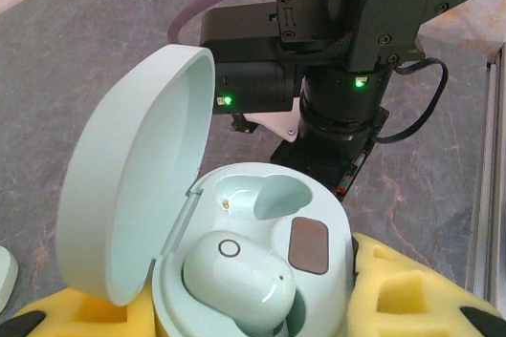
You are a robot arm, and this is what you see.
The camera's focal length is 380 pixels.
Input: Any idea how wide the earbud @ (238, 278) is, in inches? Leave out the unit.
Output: 0.5
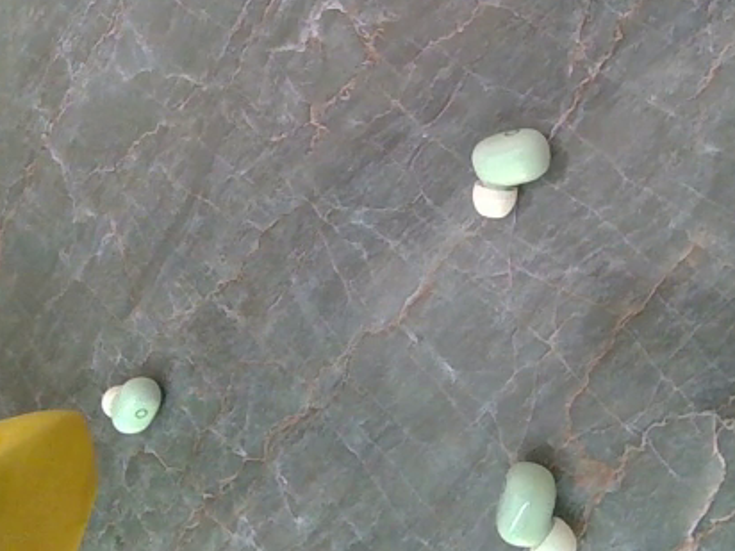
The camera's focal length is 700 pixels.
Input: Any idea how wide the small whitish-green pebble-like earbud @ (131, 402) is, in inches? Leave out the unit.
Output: 0.8
